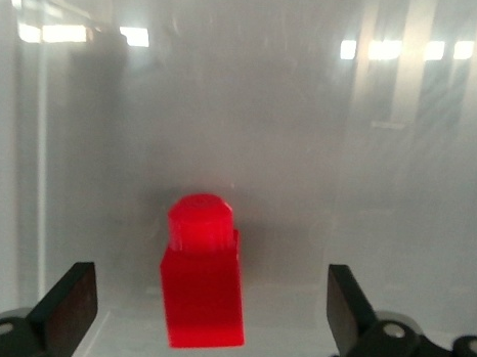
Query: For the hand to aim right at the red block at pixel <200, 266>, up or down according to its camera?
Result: Up.
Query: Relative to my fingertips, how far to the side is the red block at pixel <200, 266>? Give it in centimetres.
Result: Left by 0.3 centimeters.
